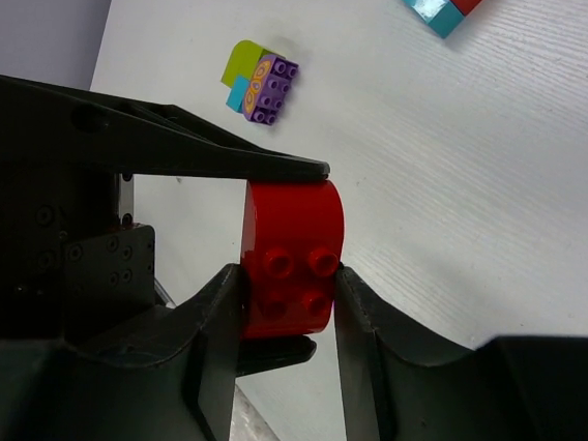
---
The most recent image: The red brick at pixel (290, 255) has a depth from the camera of 0.14 m.
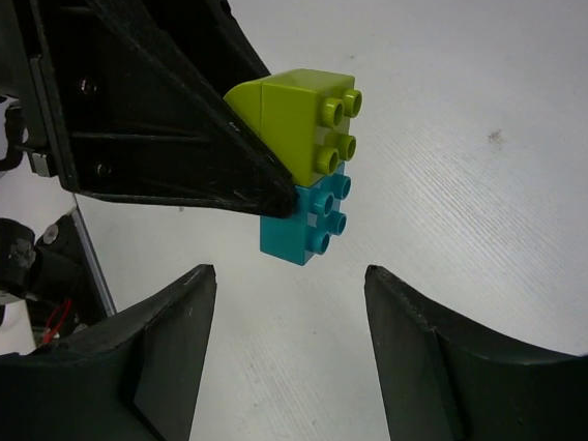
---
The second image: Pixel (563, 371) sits 0.04 m from the camera.
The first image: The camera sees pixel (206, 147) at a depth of 0.13 m.
